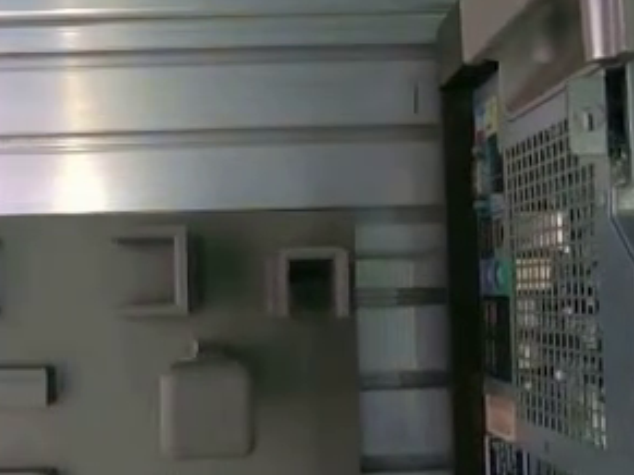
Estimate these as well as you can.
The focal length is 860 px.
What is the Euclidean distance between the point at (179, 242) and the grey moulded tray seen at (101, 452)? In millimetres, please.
110 mm

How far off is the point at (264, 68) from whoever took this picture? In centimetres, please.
41.8 cm

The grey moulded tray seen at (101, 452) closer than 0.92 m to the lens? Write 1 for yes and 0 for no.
1

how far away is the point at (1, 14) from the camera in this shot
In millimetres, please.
407 mm

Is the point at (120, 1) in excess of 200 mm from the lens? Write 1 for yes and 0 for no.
1

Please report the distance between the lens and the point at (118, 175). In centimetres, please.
40.7 cm

